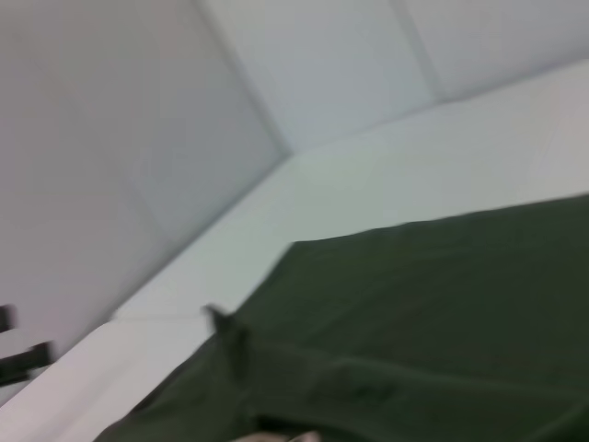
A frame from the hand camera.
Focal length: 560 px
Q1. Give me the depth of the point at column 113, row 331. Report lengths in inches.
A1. 33.8 in.

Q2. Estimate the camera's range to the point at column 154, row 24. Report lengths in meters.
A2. 1.075 m.

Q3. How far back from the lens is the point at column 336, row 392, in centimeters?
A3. 45.6 cm.

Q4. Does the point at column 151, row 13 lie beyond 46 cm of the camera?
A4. Yes.

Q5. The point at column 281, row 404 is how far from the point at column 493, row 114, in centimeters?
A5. 61.6 cm.

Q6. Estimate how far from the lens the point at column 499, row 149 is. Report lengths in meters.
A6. 0.745 m.

